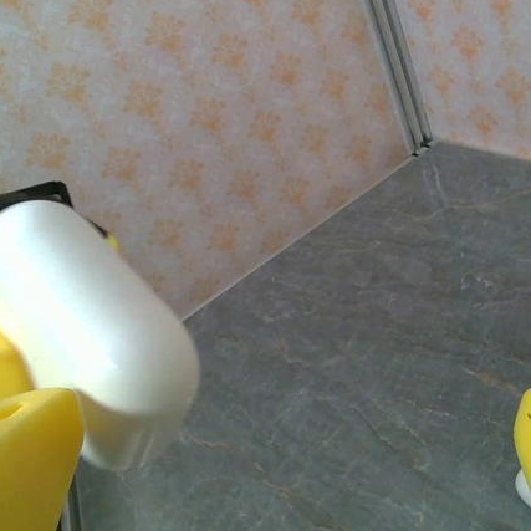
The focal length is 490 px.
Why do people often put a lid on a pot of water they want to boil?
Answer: A lid traps heat and steam, so the water boils sooner.
How far are the pincers' tips from the spot at (81, 320)? [centimetres] Answer in JSON.
Answer: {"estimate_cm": 4}
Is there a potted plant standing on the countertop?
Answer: No, there isn't one.
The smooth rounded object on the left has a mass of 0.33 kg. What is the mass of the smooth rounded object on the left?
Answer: Its mass is 0.33 kg.
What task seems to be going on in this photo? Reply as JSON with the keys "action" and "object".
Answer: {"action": "holding or moving", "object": "smooth white rounded item"}
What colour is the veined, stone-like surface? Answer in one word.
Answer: Grey
